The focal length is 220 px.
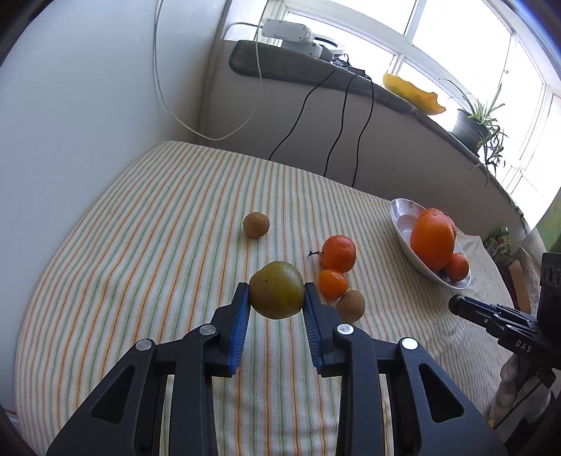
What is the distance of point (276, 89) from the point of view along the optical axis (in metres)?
0.369

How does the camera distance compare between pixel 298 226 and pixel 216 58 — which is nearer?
pixel 298 226

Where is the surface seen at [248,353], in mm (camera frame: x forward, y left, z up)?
(127, 19, -81)

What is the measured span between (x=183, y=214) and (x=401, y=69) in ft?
4.488

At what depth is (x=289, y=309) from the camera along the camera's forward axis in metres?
0.104

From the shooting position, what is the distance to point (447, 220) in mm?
204

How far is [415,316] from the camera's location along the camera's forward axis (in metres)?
0.187

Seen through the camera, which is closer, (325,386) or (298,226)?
(325,386)

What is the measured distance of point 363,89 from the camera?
35.2 centimetres

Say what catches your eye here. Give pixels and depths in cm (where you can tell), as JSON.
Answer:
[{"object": "potted plant", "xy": [473, 126]}, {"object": "green-brown round fruit", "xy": [277, 289], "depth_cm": 10.3}, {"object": "striped cloth", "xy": [140, 246], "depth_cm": 16.0}]

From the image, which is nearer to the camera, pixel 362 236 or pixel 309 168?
pixel 362 236

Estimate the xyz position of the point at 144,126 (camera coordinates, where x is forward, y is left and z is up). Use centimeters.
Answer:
(23.1, 18.3, 14.9)

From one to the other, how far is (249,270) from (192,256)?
50 mm

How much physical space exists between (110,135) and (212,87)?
0.985 feet

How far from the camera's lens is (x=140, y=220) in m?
0.178

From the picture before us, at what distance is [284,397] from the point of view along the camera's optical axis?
0.110 meters

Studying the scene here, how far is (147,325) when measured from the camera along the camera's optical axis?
0.390 feet

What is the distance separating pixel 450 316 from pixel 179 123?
0.535 metres
